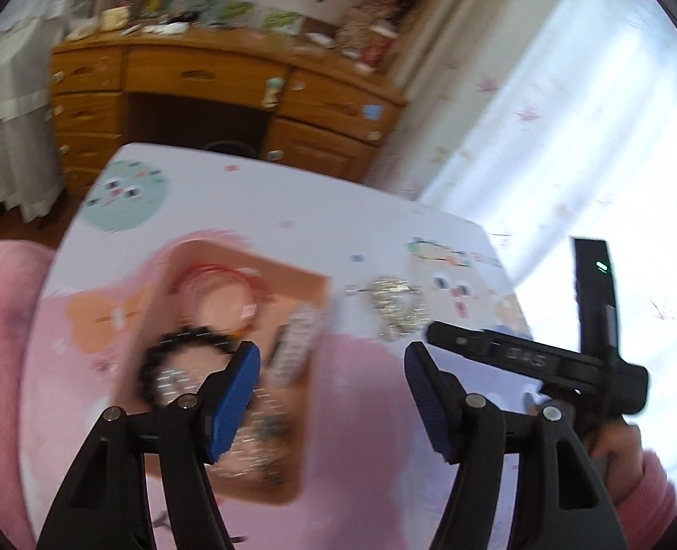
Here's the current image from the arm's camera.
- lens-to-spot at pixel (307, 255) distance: 297 mm
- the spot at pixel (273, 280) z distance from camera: 233 mm
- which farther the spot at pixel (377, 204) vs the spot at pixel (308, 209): the spot at pixel (377, 204)
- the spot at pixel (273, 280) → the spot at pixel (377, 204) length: 234 mm
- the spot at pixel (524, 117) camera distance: 389 mm
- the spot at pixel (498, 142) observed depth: 440 mm
